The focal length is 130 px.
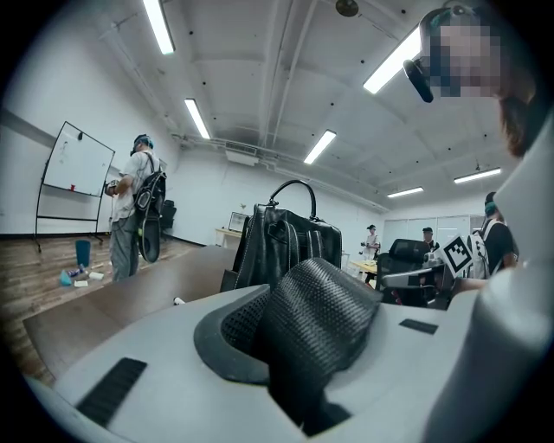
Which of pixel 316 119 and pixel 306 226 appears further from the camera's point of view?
pixel 316 119

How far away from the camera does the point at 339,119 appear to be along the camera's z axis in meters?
2.302

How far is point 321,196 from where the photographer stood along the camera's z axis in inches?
169.66

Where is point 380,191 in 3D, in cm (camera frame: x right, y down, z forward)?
(384.5, -110.1, 410.6)

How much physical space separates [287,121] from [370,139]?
210.1 cm

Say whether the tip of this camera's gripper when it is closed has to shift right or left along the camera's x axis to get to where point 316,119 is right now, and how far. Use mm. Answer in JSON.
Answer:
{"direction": "right", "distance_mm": 877}

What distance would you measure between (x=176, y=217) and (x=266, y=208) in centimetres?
454.2

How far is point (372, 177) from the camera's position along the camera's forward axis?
403.5 centimetres

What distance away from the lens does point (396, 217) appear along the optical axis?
4.147 meters

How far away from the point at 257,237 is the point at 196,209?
4.247 m

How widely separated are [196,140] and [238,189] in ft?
6.316

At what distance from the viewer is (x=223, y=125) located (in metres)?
2.905

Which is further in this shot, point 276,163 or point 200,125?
point 276,163

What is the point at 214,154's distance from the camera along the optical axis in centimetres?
379.5

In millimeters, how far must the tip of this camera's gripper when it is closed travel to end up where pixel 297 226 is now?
198

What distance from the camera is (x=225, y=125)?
9.463 feet

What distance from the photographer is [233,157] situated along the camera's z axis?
3.590m

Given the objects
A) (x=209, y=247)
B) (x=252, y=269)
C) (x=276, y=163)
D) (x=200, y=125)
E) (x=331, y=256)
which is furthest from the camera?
(x=276, y=163)

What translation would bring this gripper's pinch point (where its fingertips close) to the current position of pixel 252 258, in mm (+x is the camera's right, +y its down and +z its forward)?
(-52, 12, 111)

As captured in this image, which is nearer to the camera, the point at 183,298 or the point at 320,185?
the point at 183,298

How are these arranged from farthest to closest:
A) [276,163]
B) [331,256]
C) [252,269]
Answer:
[276,163] > [331,256] > [252,269]

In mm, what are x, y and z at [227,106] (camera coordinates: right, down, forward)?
(-1130, -2573, 2283)

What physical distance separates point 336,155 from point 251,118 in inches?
102.38

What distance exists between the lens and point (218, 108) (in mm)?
2318

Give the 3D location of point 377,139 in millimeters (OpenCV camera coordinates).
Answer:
(2448, -1991, 2430)

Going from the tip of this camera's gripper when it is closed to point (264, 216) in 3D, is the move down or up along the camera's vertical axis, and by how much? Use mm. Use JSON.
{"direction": "up", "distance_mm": 62}

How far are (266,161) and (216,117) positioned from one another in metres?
1.763
